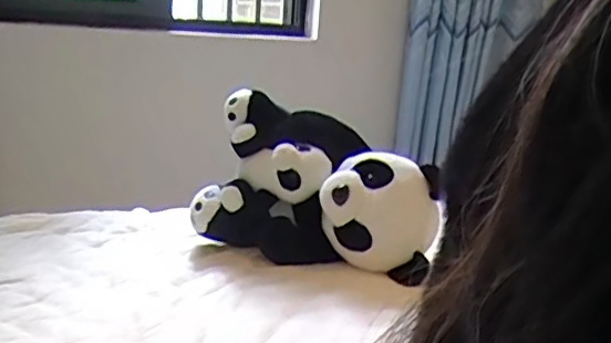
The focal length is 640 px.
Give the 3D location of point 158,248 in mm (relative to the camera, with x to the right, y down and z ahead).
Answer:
(-291, 152, 1272)

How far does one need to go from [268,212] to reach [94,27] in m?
1.194

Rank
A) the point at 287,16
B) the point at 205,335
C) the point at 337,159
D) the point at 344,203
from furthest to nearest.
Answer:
the point at 287,16 → the point at 337,159 → the point at 344,203 → the point at 205,335

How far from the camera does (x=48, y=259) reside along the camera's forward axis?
1177 millimetres

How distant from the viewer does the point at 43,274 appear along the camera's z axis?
110.5cm

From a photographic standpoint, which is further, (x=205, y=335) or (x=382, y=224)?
(x=382, y=224)

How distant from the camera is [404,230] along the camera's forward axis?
117.7 cm

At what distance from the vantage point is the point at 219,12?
101.97 inches

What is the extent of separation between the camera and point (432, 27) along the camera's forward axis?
2365mm

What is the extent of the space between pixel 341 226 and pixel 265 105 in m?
0.294

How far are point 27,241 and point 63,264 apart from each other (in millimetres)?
146

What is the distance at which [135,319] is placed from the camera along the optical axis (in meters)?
0.960

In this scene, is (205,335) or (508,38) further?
(508,38)

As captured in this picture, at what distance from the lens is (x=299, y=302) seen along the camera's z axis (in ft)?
3.520

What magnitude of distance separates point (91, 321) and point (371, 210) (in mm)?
503

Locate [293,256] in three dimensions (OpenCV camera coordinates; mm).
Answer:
(-22, 161, 1225)

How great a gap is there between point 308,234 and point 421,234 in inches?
8.30

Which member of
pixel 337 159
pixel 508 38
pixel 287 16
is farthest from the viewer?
pixel 508 38

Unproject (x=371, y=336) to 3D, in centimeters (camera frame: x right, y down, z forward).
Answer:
(9.9, 25.0, 97.0)

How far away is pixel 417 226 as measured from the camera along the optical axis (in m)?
1.188

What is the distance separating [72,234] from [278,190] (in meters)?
0.446

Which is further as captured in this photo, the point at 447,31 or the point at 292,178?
the point at 447,31

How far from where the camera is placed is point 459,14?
243.5 cm
